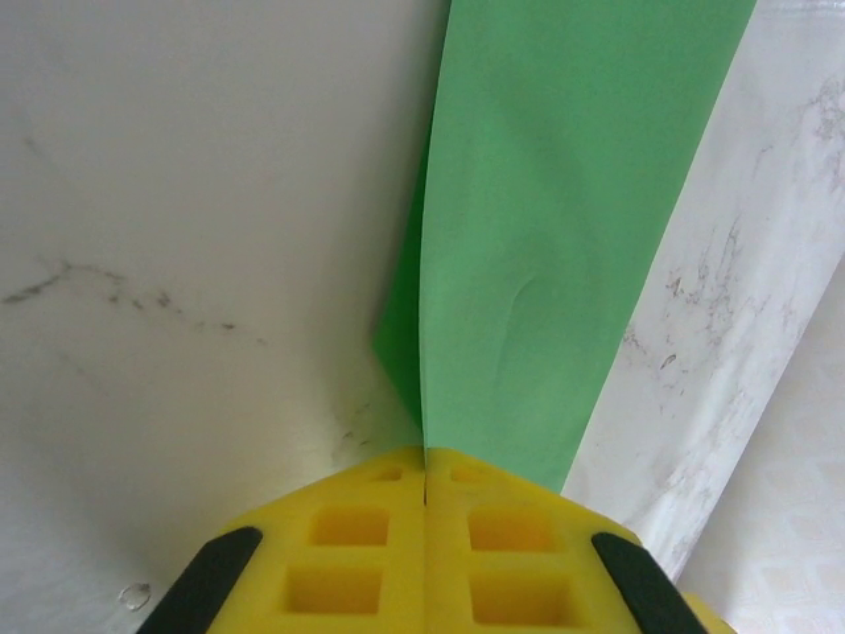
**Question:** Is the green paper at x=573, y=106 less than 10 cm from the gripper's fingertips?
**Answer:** yes

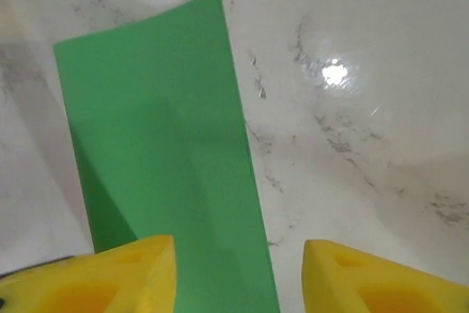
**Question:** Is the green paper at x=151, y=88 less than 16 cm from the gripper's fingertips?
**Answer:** yes

